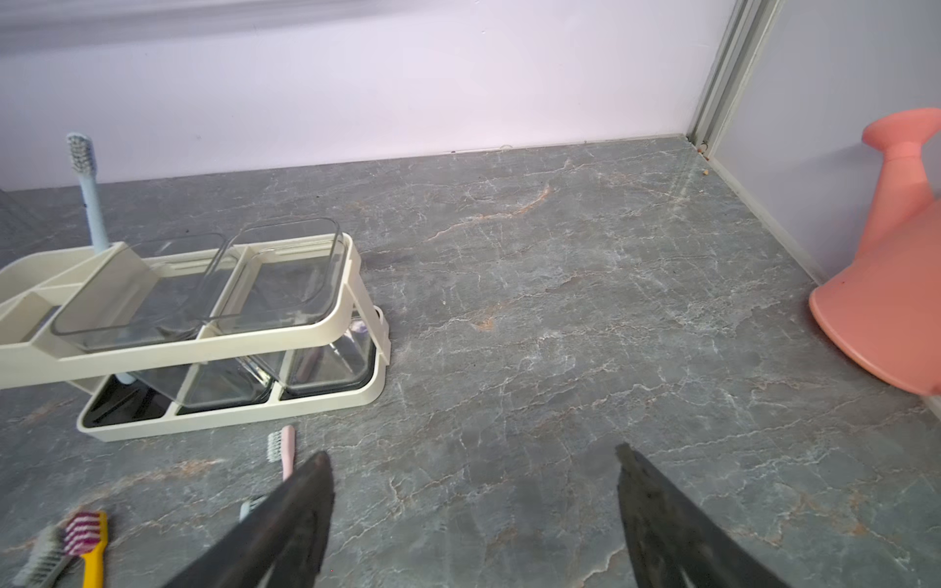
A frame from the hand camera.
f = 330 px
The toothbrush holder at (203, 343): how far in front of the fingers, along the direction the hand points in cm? 9.2 cm.
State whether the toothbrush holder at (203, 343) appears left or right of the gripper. Left.
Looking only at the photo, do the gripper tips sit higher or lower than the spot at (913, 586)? Higher.
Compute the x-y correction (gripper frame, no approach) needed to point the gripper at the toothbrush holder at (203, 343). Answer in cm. Left by 15.7 cm, then down by 2.5 cm.
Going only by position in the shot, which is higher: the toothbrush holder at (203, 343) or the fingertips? The toothbrush holder at (203, 343).
